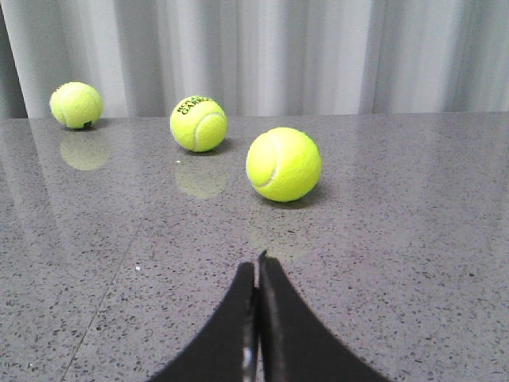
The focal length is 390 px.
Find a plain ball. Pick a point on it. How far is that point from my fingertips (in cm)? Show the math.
Where the fingertips would meet: pixel (262, 289), depth ≈ 11.7 cm
Plain ball: pixel (284, 163), depth ≈ 32.2 cm
Ahead = object depth − fingertip depth = 32.2 − 11.7 = 20.5 cm
Right of the fingertips ≈ 2.4 cm
Down from the fingertips ≈ -4.7 cm
Straight-line distance = √(ahead² + right² + down²) = √(20.5² + 2.4² + (-4.7)²) = 21.2 cm
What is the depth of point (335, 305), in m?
0.24
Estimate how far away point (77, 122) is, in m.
0.55
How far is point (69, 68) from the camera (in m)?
0.65
